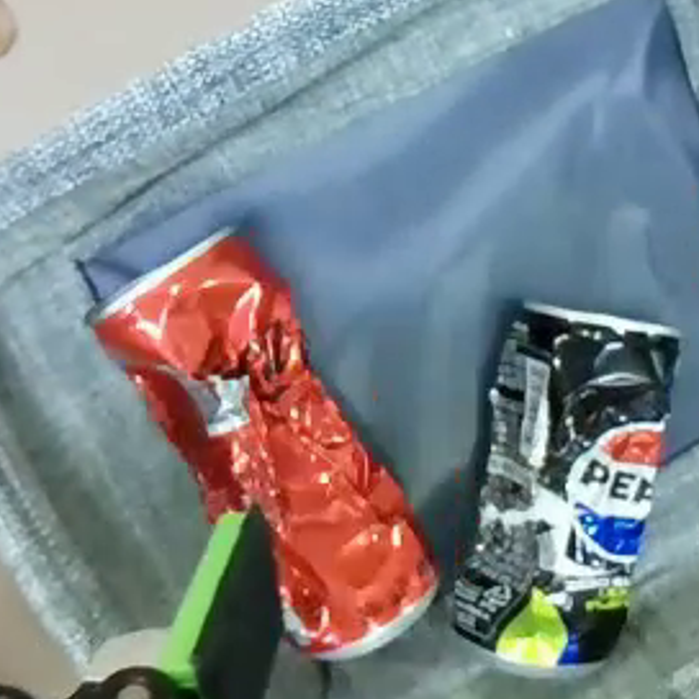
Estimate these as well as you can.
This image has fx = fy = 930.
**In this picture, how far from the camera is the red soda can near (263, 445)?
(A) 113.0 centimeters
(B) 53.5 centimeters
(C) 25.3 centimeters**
C

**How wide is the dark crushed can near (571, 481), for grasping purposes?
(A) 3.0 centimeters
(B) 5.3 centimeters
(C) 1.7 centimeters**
B

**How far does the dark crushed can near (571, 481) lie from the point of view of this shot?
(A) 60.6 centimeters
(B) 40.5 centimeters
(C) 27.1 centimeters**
C

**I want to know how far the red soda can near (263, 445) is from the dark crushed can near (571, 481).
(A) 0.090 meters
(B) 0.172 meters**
A

